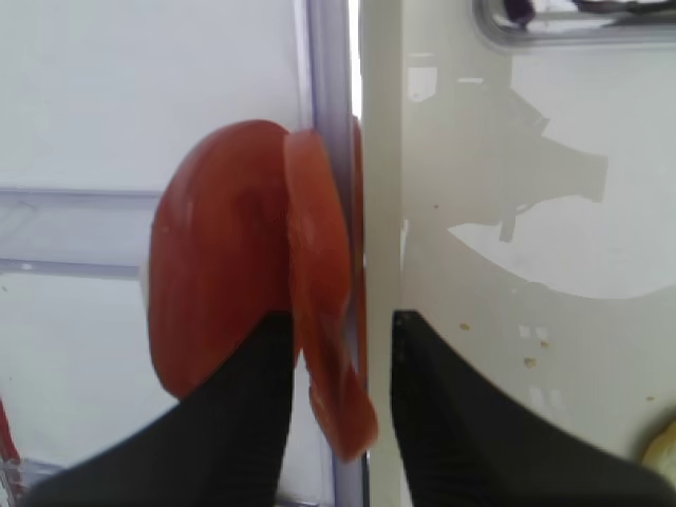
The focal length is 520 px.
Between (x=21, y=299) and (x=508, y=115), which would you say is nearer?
(x=508, y=115)

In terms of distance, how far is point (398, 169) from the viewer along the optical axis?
0.16 m

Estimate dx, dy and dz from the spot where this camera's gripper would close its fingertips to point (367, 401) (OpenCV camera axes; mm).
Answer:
(6, 15, 9)

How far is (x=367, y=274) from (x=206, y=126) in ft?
0.24

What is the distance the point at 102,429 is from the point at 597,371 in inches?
8.12

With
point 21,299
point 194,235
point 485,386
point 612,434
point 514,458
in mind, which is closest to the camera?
point 514,458

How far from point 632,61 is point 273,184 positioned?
101mm

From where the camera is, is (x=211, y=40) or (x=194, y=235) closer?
(x=194, y=235)

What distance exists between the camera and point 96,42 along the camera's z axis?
17.2 centimetres

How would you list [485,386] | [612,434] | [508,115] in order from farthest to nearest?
[612,434], [508,115], [485,386]

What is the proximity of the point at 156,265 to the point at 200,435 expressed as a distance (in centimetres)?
5.9

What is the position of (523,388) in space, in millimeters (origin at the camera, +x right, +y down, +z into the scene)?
(64, 55, 180)

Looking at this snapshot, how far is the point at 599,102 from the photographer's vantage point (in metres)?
0.14

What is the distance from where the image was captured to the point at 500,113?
5.96 inches

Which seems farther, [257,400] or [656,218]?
[656,218]

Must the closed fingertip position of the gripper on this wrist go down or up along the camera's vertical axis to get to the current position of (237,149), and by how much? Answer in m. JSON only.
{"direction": "up", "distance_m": 0.047}

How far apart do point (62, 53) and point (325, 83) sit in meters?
0.09

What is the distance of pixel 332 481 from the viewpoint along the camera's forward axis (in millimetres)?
217

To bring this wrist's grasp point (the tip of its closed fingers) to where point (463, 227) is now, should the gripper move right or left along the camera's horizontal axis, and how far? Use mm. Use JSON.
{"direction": "right", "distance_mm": 39}

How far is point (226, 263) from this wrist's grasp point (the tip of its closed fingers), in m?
0.03

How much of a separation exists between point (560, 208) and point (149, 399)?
180mm

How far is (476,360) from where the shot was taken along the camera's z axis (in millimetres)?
181

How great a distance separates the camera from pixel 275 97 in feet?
0.54

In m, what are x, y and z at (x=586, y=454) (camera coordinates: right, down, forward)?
(0.030, 0.027, 0.063)

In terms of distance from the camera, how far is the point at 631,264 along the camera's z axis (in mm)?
158

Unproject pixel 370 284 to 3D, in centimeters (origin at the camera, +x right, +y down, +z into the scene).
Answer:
(1.1, 1.9, 17.8)

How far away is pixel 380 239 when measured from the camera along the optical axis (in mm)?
173
